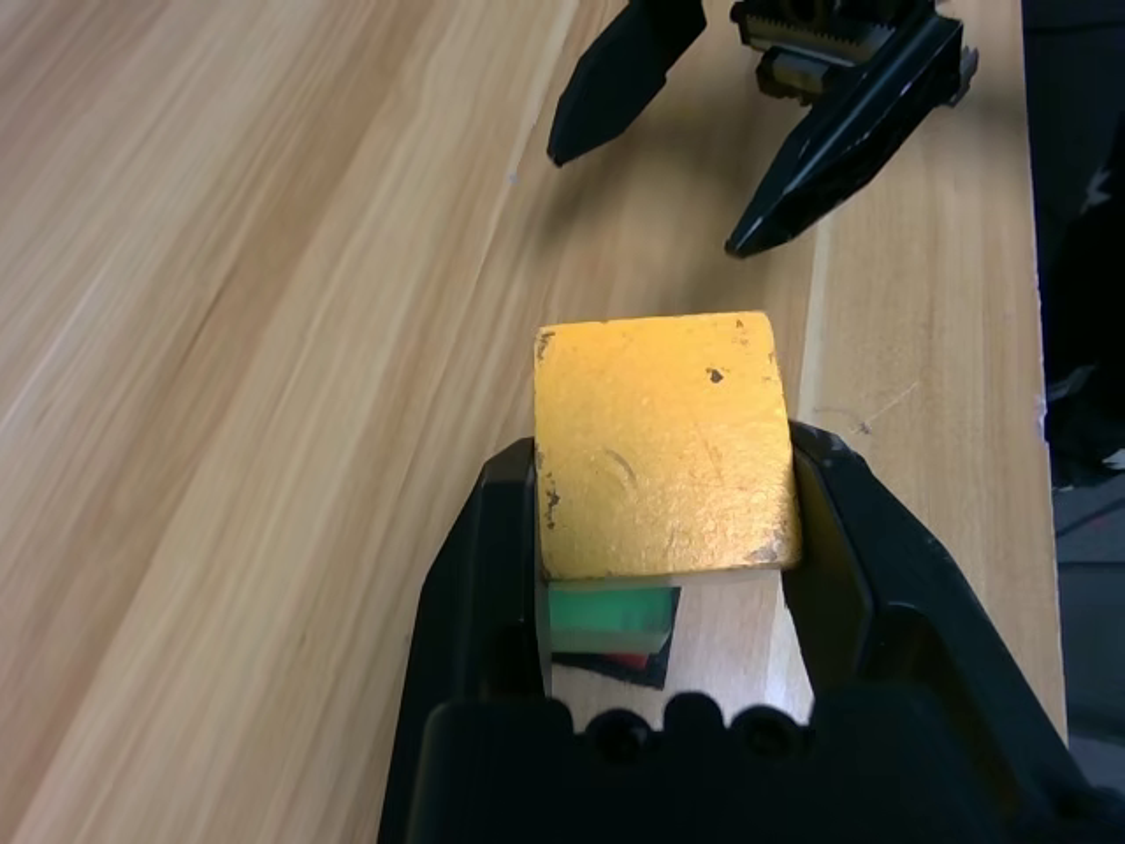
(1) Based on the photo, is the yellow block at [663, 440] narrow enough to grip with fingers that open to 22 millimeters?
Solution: no
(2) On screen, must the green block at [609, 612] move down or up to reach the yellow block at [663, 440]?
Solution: up
